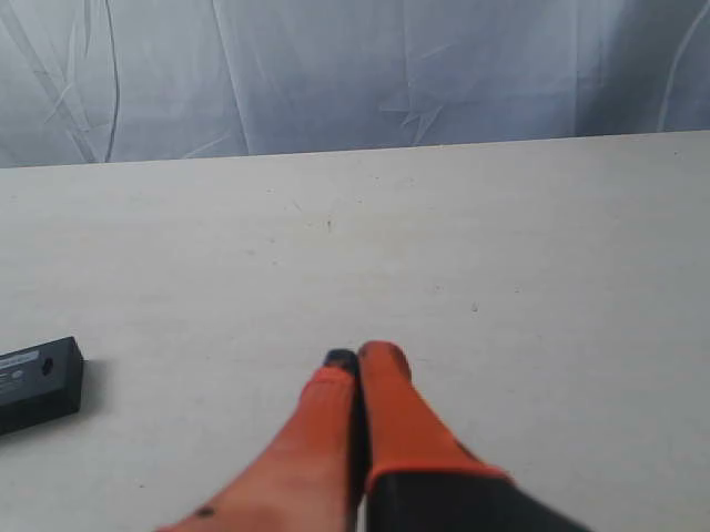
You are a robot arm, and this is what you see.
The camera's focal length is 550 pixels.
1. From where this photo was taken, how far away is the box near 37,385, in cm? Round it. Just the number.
35
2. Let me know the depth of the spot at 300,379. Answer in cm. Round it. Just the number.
36
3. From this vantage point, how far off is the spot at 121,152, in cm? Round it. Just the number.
83
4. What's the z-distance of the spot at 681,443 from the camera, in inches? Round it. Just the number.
12
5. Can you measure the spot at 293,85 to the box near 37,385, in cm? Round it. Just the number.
51
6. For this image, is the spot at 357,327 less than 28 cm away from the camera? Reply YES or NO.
NO
